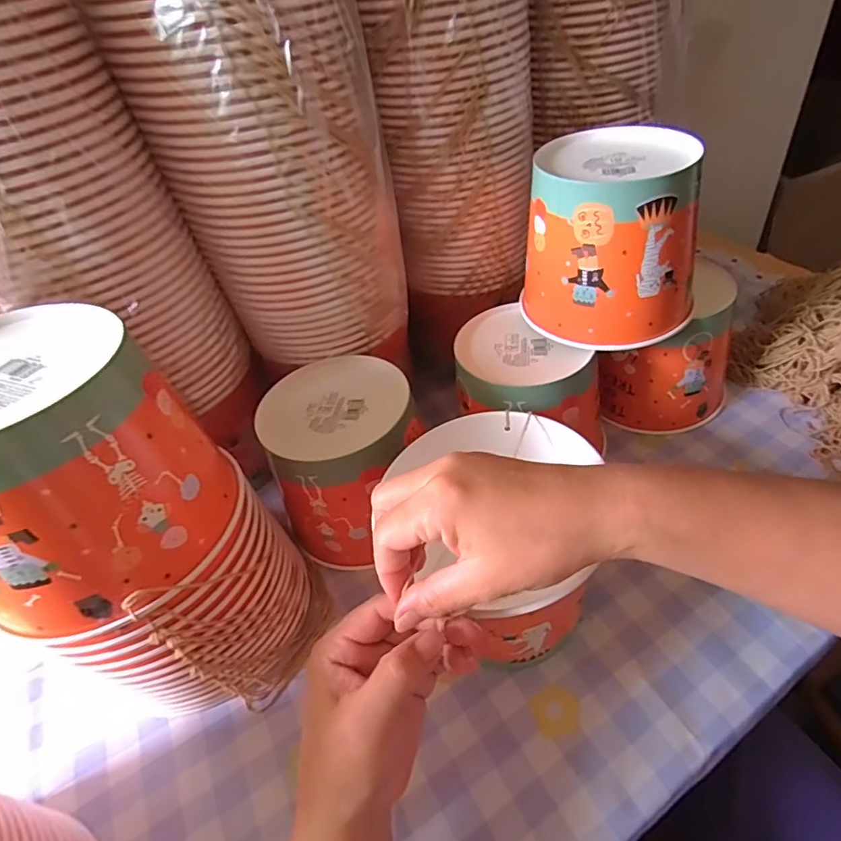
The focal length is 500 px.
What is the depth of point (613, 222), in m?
0.377
